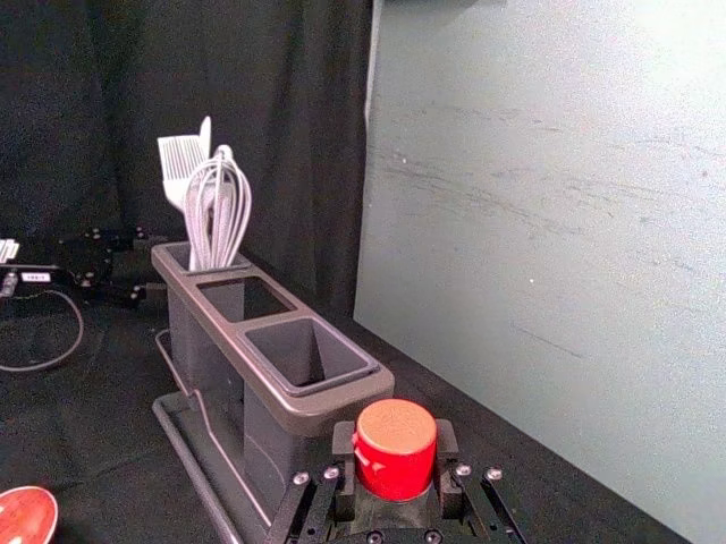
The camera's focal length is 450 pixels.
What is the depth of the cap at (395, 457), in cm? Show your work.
Actual span ≈ 3.1 cm
Opposite edges: (395, 399), (395, 501)
Span in pixels = 501 - 399 = 102 px
Distance = focal length × actual span / span in pixels = 450 × 3.1 / 102 = 13.7 cm
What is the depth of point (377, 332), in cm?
105.3
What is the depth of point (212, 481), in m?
0.336
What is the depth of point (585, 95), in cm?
61.7
